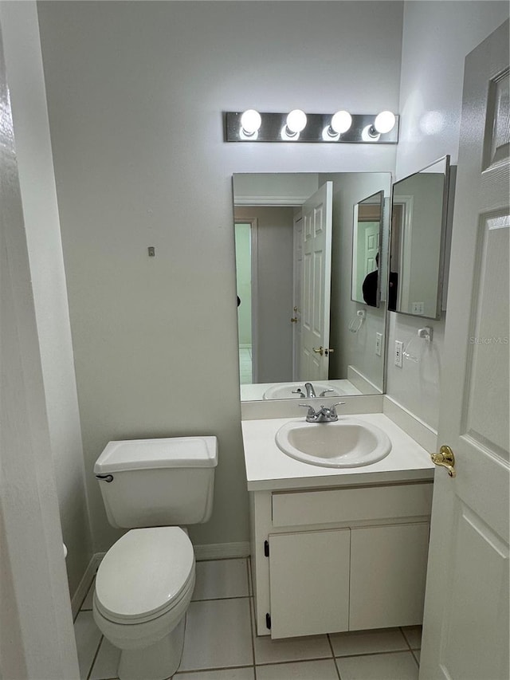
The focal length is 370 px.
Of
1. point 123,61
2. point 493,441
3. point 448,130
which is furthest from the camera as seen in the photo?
point 123,61

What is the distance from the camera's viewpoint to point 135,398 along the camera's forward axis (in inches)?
70.5

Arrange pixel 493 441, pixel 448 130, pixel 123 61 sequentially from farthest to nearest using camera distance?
1. pixel 123 61
2. pixel 448 130
3. pixel 493 441

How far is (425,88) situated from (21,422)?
5.64ft

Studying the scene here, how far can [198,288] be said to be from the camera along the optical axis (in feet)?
5.63

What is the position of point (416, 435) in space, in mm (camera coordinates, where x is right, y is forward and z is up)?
(667, 1530, -395)

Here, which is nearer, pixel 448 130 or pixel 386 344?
pixel 448 130

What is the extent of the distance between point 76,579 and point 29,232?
5.04 ft

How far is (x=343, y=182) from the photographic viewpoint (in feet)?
5.54

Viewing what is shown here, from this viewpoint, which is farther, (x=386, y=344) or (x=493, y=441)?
(x=386, y=344)

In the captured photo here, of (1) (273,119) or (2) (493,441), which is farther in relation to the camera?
(1) (273,119)

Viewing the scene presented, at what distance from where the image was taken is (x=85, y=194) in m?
1.61

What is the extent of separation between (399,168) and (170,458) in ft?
5.34

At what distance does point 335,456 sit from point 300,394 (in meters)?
0.33

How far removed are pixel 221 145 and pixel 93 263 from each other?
77cm

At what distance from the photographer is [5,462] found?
1.41ft

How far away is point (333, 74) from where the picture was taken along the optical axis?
160 cm

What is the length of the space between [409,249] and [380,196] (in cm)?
34

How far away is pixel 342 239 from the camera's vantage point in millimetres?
1733

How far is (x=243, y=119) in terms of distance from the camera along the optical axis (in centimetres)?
155

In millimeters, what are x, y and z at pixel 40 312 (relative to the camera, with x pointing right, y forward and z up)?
(-835, 1440, 108)

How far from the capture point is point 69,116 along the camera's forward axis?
1544 mm

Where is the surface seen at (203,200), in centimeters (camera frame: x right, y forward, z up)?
(-23, 165, 62)
